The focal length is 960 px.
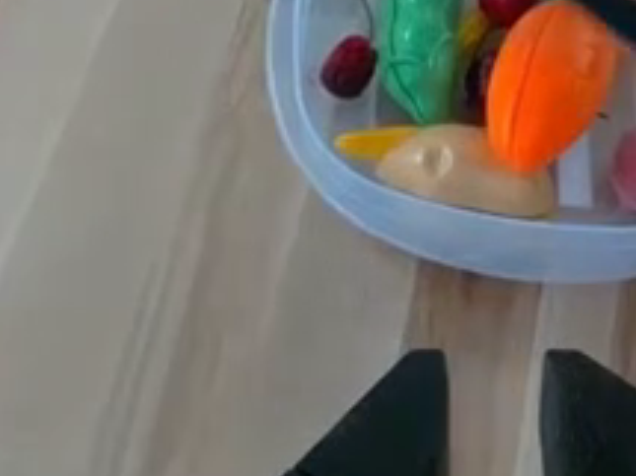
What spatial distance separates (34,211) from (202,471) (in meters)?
0.107

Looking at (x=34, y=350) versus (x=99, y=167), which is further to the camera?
(x=99, y=167)

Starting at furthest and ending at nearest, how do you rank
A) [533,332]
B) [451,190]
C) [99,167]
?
[99,167]
[533,332]
[451,190]

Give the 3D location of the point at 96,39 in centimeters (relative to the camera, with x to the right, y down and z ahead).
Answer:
(-8.1, -7.4, 36.7)

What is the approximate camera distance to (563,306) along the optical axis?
32.3 centimetres

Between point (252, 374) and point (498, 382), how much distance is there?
0.080 metres

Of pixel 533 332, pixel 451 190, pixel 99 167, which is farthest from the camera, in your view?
pixel 99 167

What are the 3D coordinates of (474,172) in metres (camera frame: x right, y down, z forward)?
(0.050, -0.021, 0.300)

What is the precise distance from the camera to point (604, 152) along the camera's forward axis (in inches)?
13.60

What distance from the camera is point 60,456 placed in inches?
11.82

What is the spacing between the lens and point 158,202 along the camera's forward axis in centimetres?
33.8

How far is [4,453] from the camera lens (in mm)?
301

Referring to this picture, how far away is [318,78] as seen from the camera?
0.359 meters

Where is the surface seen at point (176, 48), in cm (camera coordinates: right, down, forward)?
(-5.2, -7.1, 36.7)

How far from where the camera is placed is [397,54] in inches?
13.10

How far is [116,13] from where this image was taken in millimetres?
373

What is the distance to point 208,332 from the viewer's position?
31.8cm

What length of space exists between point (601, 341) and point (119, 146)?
18.1 centimetres

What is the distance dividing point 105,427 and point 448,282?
4.73 inches

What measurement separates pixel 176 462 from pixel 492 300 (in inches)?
4.56

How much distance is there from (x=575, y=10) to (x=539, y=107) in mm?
36
